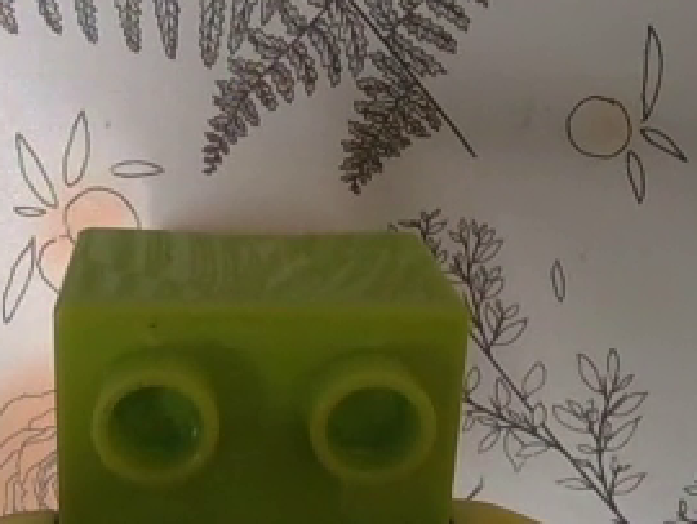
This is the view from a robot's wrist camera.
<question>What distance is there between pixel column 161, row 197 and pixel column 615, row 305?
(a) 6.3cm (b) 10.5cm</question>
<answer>a</answer>
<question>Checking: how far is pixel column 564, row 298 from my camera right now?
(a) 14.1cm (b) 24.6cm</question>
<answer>a</answer>
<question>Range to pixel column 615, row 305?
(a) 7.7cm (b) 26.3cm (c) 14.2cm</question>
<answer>c</answer>
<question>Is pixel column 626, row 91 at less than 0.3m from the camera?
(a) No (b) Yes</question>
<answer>b</answer>
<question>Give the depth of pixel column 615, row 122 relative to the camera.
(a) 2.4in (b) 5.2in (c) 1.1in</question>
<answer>b</answer>
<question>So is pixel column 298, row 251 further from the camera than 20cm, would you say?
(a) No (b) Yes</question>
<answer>a</answer>
